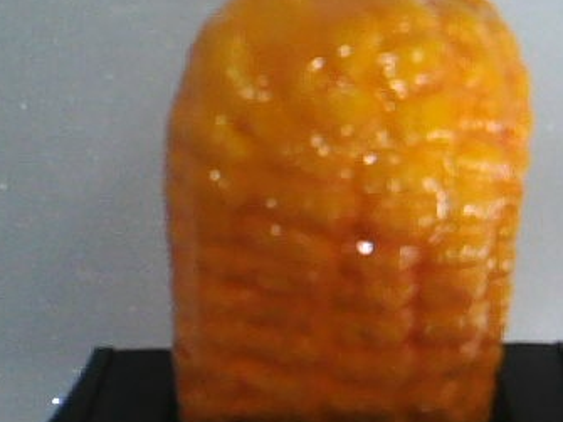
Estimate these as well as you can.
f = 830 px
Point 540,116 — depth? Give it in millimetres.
approx. 134 millimetres

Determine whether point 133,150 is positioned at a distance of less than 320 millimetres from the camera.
yes

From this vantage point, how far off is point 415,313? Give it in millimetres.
approx. 88 millimetres

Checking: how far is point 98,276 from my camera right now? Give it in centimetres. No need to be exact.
approx. 13 centimetres

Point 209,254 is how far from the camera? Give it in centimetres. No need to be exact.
approx. 9 centimetres

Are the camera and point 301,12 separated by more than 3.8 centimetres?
yes

